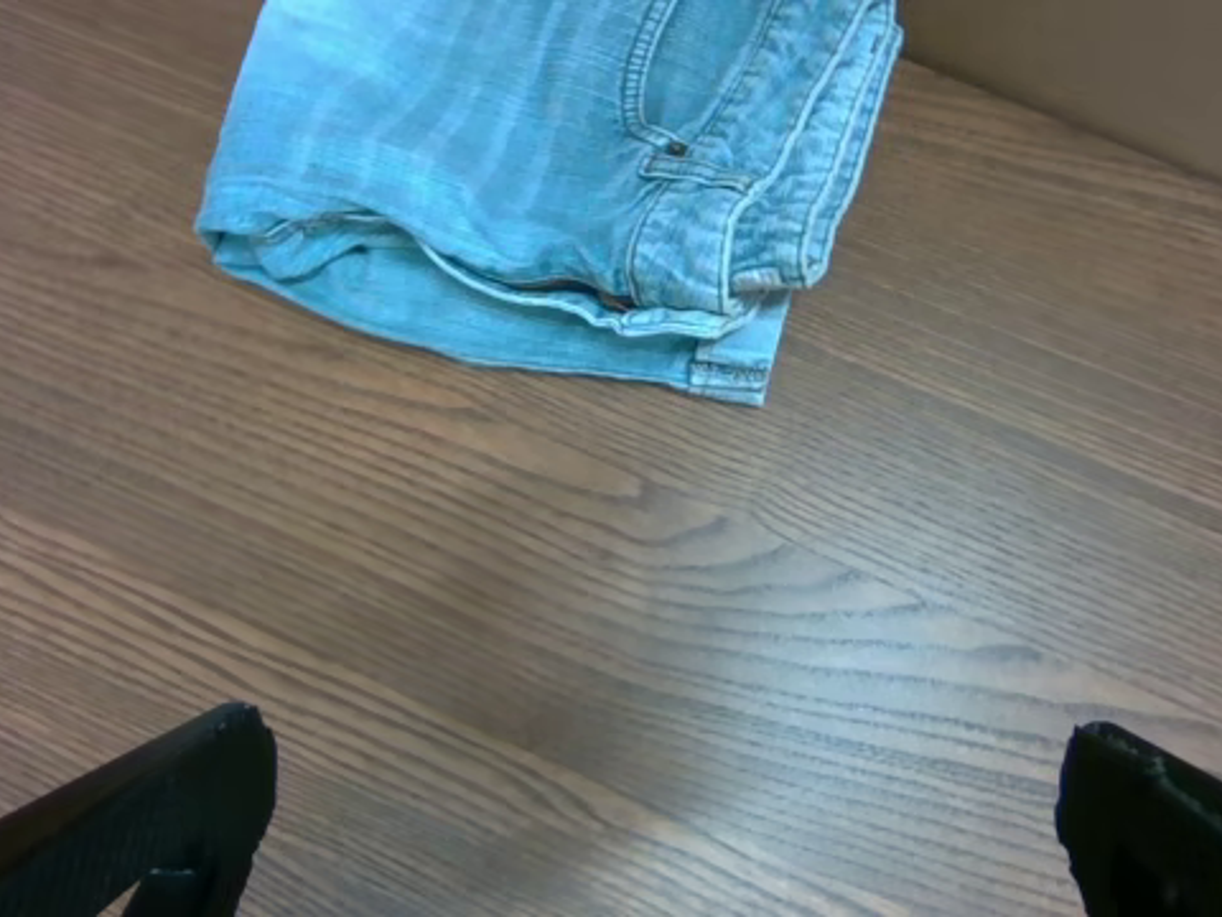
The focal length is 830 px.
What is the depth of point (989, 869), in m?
0.336
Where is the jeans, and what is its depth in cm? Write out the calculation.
Pixel: (530, 179)
Endpoints: (228, 114), (845, 205)
Size in pixels = √((845 − 228)² + (205 − 114)²) = 624 px
Real size ≈ 25.5 cm
Depth = focal length × real size ÷ size in pixels = 830 × 25.5 ÷ 624 = 33.9 cm
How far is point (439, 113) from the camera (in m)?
0.346
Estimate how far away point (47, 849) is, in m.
0.062
